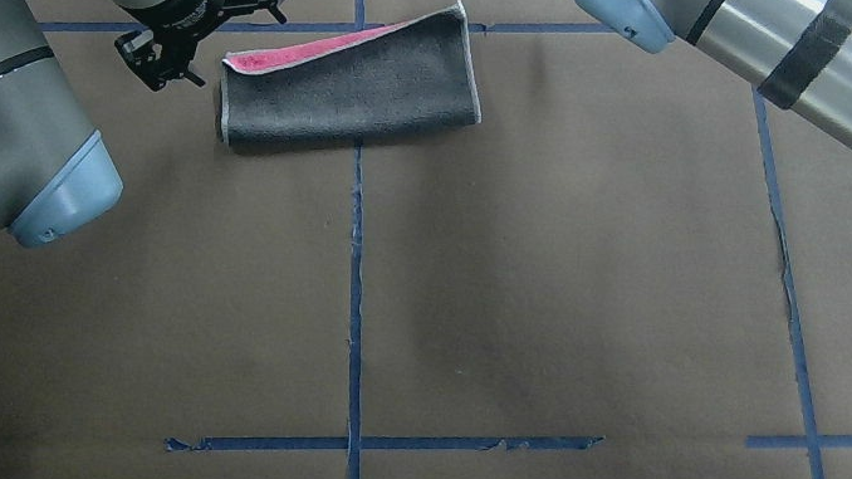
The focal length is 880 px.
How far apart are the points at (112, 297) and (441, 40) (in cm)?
40.0
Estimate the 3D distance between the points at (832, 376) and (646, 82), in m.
0.32
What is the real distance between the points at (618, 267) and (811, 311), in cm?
17.4
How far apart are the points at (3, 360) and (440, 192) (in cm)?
42.1
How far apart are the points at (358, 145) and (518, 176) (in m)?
0.16
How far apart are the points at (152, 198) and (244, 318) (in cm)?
14.6
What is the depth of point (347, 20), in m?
0.90
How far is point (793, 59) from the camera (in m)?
0.52
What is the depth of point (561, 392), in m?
0.77
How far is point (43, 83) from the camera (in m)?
0.55
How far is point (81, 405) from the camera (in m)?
0.76
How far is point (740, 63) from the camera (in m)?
0.55
